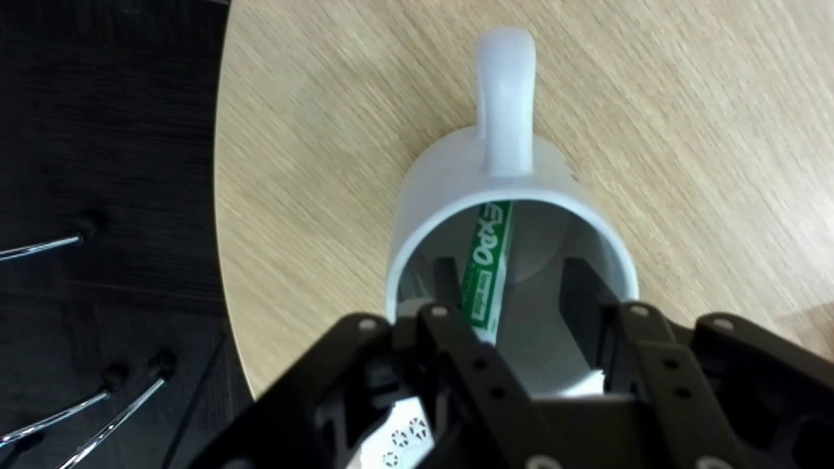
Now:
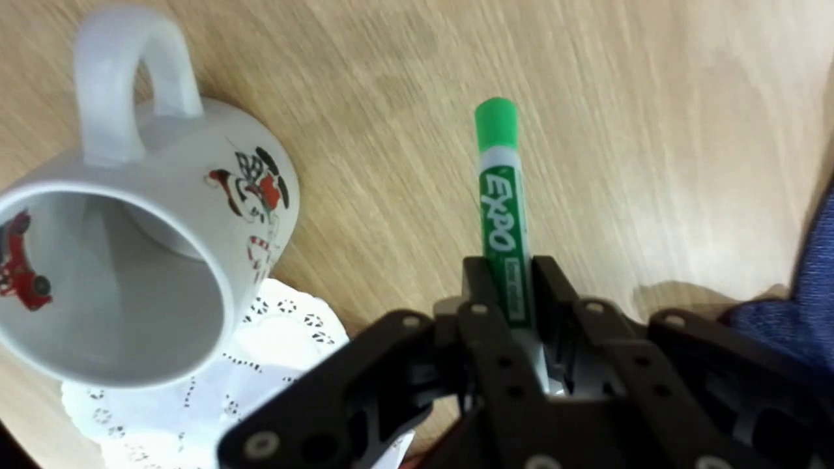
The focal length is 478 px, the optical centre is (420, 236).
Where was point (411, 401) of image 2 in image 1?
on the gripper
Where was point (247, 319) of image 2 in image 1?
hidden
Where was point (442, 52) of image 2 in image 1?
[717, 55]
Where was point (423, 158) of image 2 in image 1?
[703, 166]
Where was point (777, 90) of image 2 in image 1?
out of view
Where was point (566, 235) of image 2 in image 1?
out of view
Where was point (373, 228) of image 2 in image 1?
[653, 249]
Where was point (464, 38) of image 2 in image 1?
[741, 35]
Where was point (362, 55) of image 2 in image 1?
[635, 78]
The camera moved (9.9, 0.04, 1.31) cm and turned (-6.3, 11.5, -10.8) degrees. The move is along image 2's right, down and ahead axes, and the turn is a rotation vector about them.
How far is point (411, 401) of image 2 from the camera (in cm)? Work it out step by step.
Same point in image 1: it moves with the camera, so can't triangulate
Depth ~ 12.1 cm
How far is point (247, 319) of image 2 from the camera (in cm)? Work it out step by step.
Same point in image 1: hidden, so can't triangulate
Depth ~ 28.6 cm
